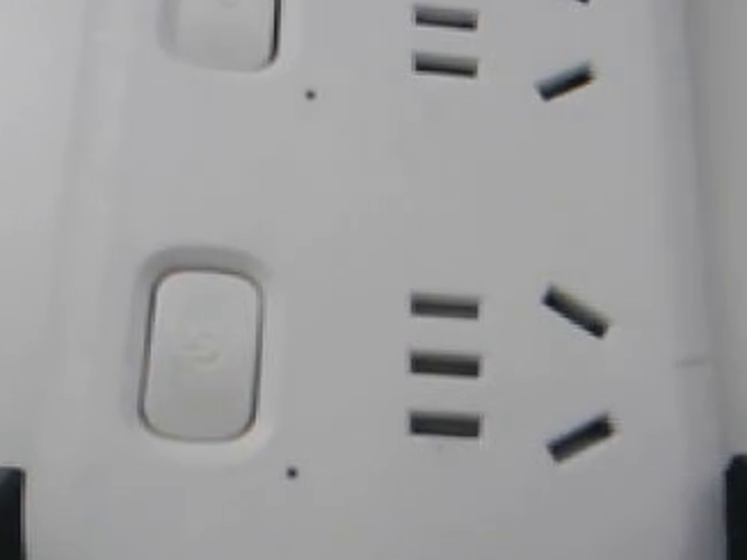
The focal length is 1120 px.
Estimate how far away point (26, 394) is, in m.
0.138
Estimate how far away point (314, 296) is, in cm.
11.7
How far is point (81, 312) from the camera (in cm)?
11.4
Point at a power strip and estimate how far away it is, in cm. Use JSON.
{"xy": [380, 444], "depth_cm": 11.3}
